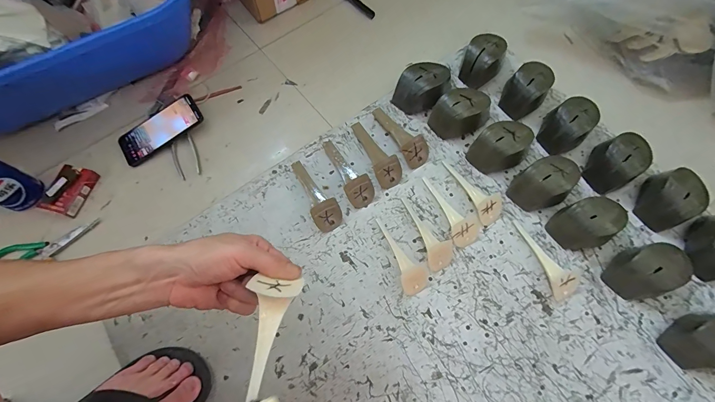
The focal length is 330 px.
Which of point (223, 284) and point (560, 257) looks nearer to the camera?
point (223, 284)

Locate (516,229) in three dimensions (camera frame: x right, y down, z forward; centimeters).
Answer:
(26.6, 4.7, 55.1)

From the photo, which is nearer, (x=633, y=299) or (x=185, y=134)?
(x=633, y=299)

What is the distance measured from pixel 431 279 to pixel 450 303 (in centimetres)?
4.6

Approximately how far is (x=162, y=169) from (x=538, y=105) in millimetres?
719

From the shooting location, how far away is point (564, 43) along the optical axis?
2.305ft

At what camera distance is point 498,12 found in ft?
2.38

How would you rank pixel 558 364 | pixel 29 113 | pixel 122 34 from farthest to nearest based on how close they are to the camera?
pixel 29 113 > pixel 122 34 > pixel 558 364

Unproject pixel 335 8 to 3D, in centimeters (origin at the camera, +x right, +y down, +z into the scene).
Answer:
(-5.2, -44.8, 76.7)

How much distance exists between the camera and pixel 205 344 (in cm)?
50.3

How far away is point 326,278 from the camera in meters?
0.53

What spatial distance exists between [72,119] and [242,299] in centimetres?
63.9

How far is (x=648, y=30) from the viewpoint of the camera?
610mm

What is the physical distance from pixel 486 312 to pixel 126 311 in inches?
18.15

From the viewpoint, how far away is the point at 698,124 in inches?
24.43

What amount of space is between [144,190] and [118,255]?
359 millimetres

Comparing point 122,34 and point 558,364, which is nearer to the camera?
point 558,364

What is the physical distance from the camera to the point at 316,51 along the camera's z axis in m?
0.73

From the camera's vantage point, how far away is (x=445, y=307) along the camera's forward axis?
50.8 cm

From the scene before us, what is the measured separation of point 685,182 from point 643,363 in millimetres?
282

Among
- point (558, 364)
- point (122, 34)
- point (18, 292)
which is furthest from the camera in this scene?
point (122, 34)

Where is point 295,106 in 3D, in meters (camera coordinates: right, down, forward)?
(-0.127, -0.192, 0.668)

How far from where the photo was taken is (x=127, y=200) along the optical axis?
1.963 feet
